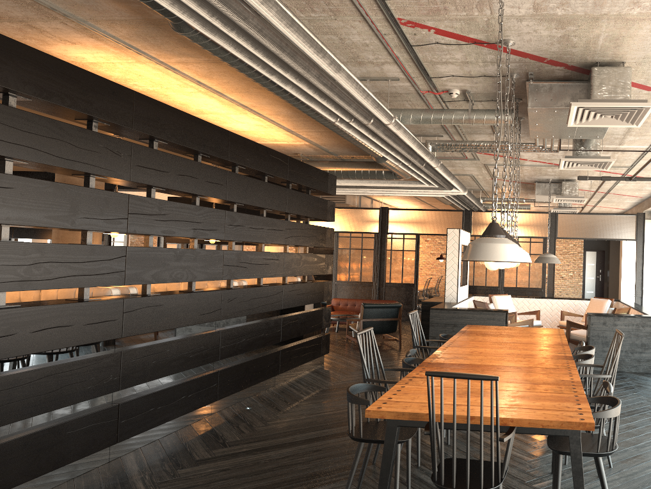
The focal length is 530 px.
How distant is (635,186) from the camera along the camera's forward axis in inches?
357

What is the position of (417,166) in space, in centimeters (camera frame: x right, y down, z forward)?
(110, -97, 658)

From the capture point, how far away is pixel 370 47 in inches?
158

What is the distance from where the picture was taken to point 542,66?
3.90 meters

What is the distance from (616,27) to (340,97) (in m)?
1.99

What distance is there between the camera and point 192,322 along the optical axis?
17.4ft

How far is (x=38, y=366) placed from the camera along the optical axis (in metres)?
4.02

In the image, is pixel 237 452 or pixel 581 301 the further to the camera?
pixel 581 301

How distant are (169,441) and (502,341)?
292cm

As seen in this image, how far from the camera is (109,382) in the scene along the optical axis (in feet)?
14.7

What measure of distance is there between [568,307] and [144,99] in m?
8.73

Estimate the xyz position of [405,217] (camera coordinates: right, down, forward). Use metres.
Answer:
(1.81, -0.63, 12.49)

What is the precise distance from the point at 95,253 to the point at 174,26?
1.73 metres

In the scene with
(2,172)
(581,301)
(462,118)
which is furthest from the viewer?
(581,301)

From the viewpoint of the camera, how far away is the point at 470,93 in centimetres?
468

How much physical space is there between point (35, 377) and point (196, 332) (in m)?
1.61

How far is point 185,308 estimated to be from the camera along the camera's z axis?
5.20 meters

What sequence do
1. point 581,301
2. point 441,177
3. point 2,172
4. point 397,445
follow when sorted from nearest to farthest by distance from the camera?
point 397,445 → point 2,172 → point 441,177 → point 581,301

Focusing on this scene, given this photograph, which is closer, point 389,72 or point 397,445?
point 397,445

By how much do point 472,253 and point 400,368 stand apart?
1.60m

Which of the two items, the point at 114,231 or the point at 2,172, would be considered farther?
the point at 114,231

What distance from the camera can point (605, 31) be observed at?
124 inches

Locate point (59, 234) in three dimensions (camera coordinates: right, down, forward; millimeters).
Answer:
(-3079, -112, 7838)
